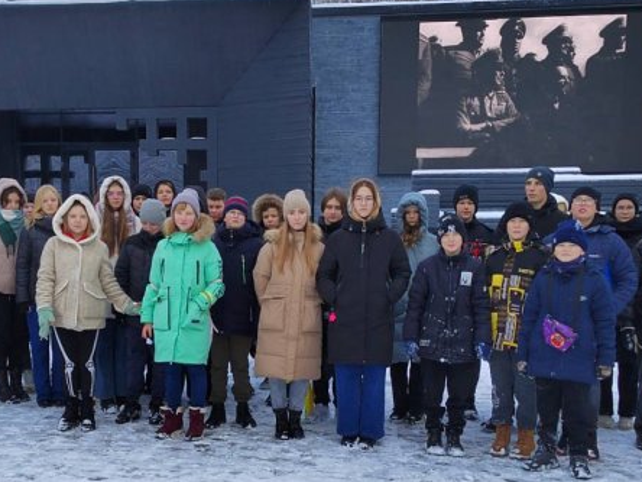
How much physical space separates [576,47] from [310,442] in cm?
1283

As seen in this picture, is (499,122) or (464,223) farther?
(499,122)

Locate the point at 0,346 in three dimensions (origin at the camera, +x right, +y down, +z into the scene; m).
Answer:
(-2.84, 0.93, 6.86)

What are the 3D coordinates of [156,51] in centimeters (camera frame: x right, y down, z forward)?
(-239, -272, 1181)

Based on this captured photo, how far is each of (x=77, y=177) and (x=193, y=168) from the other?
587cm

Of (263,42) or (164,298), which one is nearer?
(164,298)

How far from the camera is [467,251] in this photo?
19.2ft

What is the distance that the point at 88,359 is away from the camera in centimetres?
602

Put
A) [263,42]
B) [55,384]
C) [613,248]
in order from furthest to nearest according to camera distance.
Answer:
[263,42], [55,384], [613,248]

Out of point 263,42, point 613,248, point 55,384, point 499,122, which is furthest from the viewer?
point 499,122

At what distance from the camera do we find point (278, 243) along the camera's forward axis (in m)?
5.84

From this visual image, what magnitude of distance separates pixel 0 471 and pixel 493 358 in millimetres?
3423

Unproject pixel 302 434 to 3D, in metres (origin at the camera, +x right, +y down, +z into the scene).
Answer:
(-0.13, 1.43, 5.85)

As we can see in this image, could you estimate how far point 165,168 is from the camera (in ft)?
57.0

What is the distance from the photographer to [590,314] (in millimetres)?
5224

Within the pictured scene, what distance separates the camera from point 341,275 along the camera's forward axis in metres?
5.67

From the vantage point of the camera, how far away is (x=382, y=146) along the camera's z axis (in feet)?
54.4

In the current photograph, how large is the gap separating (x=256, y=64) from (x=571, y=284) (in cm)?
753

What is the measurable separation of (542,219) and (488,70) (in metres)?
10.9

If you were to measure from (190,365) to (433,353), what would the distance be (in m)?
1.73

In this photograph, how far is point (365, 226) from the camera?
5658 mm

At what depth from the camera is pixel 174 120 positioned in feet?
41.2
